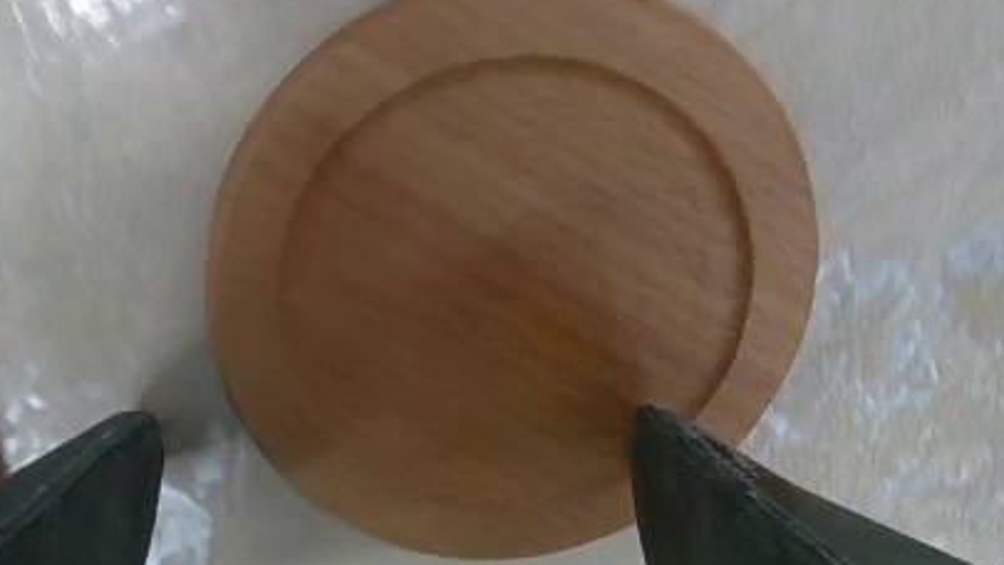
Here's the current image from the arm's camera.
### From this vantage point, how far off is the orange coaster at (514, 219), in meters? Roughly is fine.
About 0.14 meters.

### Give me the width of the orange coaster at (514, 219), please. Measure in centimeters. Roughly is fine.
roughly 9 centimeters

